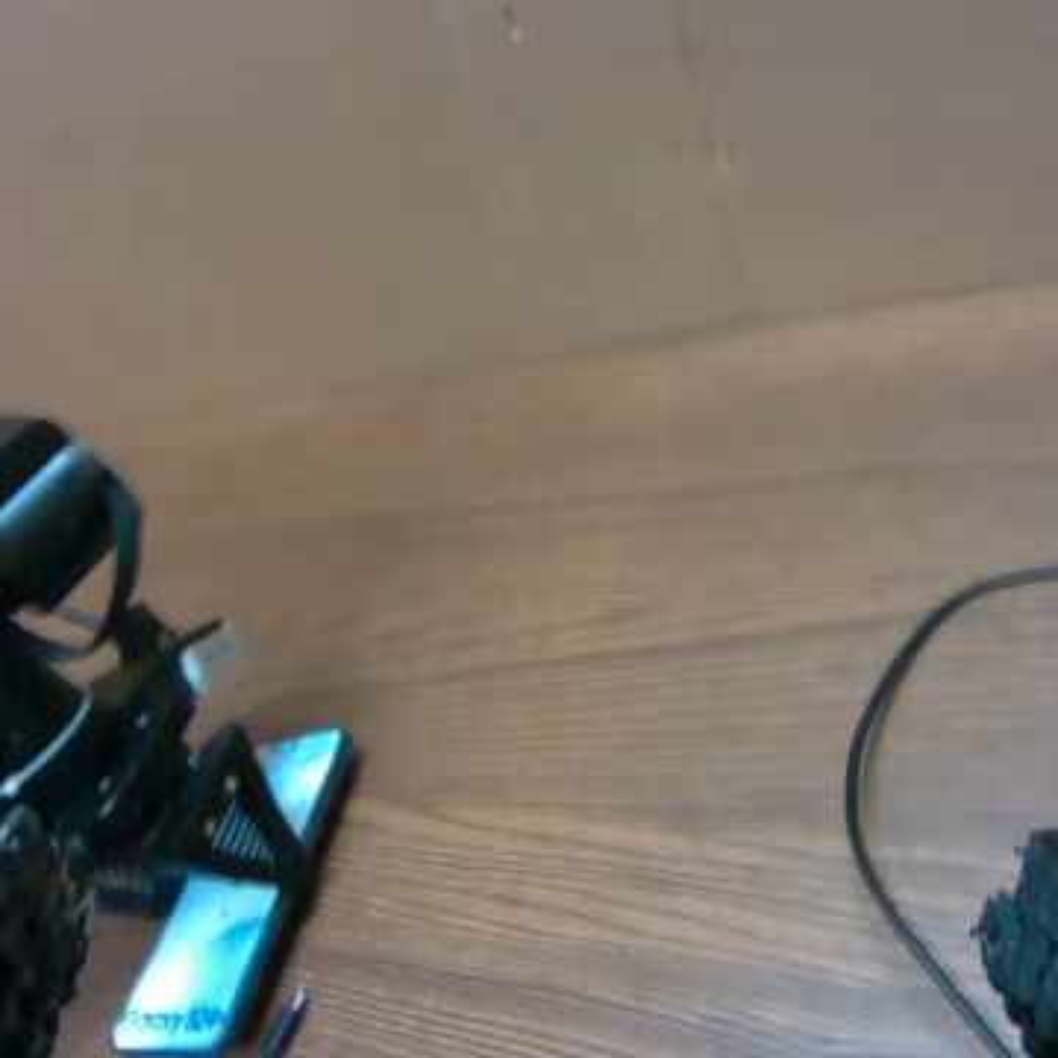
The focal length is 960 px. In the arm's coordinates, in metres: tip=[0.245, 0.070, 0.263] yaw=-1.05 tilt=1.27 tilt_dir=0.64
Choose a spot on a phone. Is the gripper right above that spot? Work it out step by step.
Phone: at (201, 988)
Going straight down, the gripper lands: below the image
Gap right in the image ≈ -0.256 m
Gap up in the image ≈ 0.111 m
Image right, in the arm's axes = (cos(yaw), sin(yaw)) = (cos(-1.05), sin(-1.05)) = (0.498, -0.867)
Image up, in the arm's axes = (-sin(yaw), cos(yaw)) = (0.867, 0.498)
Move = gap right · image right + gap up · image up = -0.256 · (0.498, -0.867) + 0.111 · (0.867, 0.498) = (-0.031, 0.277) m
New position = tip + move = (0.245, 0.070) + (-0.031, 0.277) = (0.214, 0.347) m
Distance to move = √((-0.031)² + 0.277²) = 0.279 m
Lined up (within 0.02 m)? 0.279 ≥ 0.02, so no
